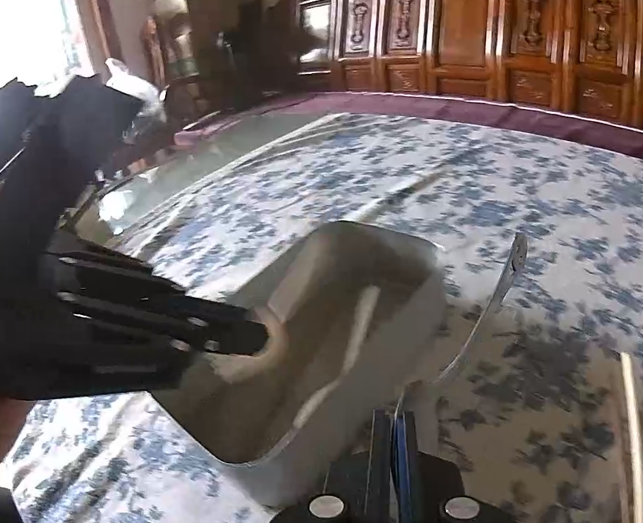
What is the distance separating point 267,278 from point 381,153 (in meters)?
0.367

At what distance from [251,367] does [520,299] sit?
0.709 ft

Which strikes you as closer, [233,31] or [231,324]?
[231,324]

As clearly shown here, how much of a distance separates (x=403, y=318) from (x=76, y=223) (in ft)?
2.018

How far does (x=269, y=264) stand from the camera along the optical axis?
1.050ft

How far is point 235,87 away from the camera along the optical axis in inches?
70.35

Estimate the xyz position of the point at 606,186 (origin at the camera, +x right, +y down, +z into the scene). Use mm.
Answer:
(343, -106, 423)

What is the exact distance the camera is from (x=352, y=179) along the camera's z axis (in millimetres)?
552

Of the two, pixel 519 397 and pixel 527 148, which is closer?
pixel 519 397

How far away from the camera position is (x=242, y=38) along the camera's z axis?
5.695 ft

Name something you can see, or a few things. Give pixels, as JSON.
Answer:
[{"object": "metal spoon", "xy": [497, 299]}]

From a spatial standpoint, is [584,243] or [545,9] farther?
[545,9]

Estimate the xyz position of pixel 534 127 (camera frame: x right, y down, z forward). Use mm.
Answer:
(519, -360, 922)

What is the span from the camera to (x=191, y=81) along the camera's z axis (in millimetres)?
1711

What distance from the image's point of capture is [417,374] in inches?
10.53

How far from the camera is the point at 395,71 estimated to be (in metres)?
1.439

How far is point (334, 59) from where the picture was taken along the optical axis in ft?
5.354

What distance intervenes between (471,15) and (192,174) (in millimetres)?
1046
